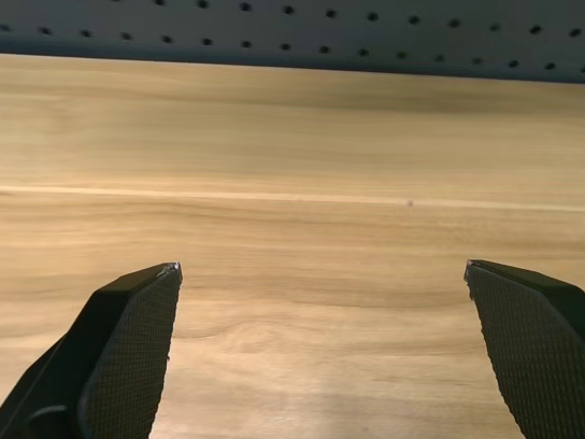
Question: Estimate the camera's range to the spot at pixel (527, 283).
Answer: 3.1 in.

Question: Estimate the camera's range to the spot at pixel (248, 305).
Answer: 7.4 in.

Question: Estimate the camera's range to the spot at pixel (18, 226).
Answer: 8.0 in.

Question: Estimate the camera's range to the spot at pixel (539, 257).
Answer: 8.2 in.

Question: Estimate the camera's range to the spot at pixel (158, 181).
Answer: 8.7 in.

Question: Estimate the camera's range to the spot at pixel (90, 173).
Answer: 8.8 in.

